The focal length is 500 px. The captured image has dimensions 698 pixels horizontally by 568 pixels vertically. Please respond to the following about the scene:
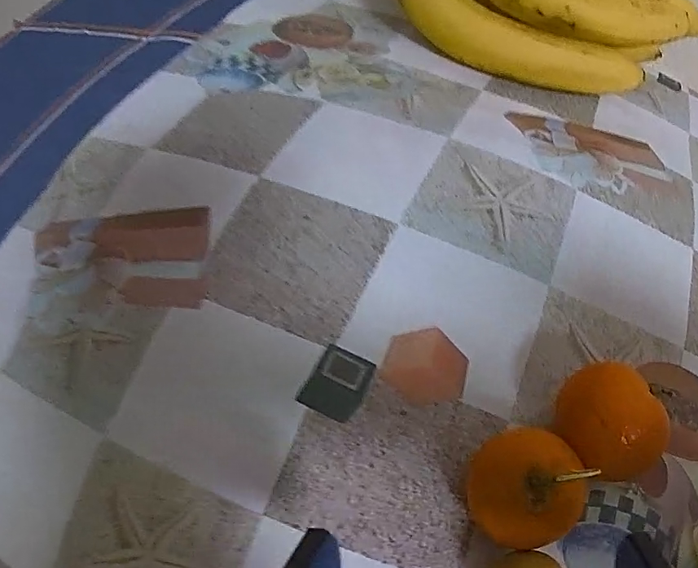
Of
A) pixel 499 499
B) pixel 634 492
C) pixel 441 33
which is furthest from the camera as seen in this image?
pixel 441 33

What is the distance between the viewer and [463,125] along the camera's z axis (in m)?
0.246

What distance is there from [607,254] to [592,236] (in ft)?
0.036

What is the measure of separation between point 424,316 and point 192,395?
3.51 inches

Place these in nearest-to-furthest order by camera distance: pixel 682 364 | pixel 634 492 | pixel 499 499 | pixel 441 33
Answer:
pixel 499 499 → pixel 634 492 → pixel 682 364 → pixel 441 33

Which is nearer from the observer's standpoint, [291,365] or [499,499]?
[499,499]

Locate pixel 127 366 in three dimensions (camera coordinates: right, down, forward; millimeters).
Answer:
(-84, 26, 174)

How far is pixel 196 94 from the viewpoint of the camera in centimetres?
26.0

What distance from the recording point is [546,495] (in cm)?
12.0

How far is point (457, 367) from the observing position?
0.174 m

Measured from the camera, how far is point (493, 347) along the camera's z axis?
0.178 meters

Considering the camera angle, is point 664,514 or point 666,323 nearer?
point 664,514

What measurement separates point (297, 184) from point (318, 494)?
13.1 centimetres

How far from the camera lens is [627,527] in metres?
0.141

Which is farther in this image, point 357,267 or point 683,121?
point 683,121

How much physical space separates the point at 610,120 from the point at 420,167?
0.138 meters

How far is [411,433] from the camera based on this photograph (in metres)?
0.161

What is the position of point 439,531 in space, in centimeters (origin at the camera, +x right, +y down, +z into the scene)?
(2.7, 7.8, 14.3)

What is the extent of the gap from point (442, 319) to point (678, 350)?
104 millimetres

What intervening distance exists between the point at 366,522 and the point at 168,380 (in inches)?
3.39

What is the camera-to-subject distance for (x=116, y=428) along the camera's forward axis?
162mm

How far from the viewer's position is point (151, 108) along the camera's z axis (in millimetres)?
255

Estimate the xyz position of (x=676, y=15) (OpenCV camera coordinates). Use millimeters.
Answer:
(187, -189, 239)
